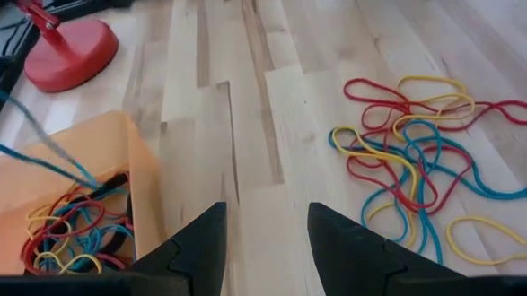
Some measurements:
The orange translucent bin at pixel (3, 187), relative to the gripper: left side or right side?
left
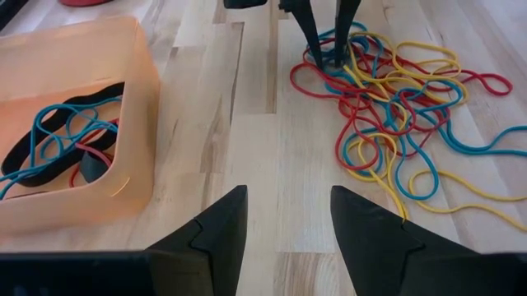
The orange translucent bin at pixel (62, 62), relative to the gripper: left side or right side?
left
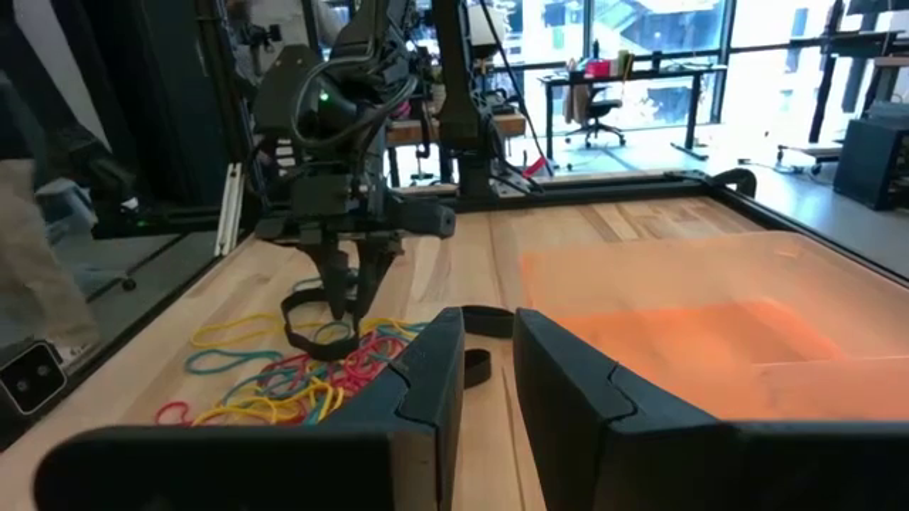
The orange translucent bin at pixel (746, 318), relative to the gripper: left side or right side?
right
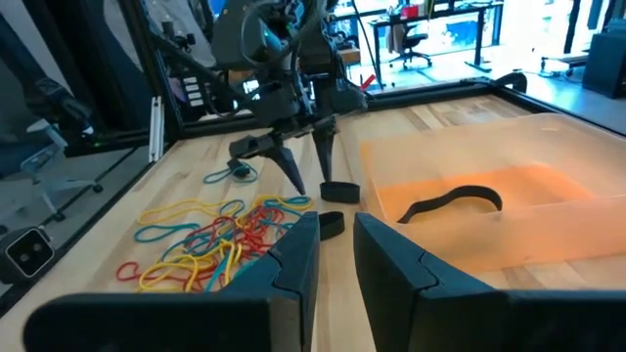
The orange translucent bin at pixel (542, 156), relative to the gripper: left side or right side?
right
